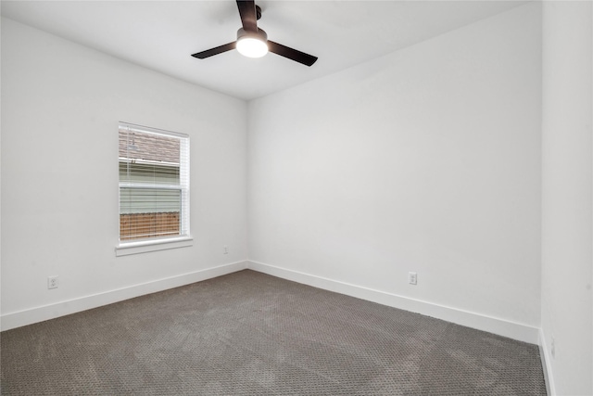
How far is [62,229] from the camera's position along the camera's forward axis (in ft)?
9.57

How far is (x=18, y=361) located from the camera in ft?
6.92

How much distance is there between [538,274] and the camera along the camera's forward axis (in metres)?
2.35

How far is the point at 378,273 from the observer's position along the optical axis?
10.8ft

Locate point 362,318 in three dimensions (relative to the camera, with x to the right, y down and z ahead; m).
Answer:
(0.66, 1.20, 2.88)

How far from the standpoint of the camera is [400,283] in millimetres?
3127

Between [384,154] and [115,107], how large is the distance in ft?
10.2

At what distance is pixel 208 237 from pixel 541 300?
12.5 ft

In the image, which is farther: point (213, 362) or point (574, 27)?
point (213, 362)

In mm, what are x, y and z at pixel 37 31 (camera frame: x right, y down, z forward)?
(-2468, -1581, 2754)

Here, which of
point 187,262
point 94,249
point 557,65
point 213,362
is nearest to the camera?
point 557,65

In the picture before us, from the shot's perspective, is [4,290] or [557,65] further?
[4,290]

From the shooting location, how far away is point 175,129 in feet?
12.7

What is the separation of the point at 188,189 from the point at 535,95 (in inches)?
154

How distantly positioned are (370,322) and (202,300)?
1.89 meters

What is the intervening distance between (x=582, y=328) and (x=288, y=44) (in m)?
3.07

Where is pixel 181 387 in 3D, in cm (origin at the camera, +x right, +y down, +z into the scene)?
(-74, 121, 185)

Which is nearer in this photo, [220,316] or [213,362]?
[213,362]

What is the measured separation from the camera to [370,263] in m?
3.37

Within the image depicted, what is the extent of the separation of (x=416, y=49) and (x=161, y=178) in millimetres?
3394

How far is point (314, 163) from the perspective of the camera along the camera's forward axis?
12.9ft

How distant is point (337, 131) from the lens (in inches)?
144

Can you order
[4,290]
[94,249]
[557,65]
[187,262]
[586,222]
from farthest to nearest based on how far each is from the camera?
[187,262]
[94,249]
[4,290]
[557,65]
[586,222]
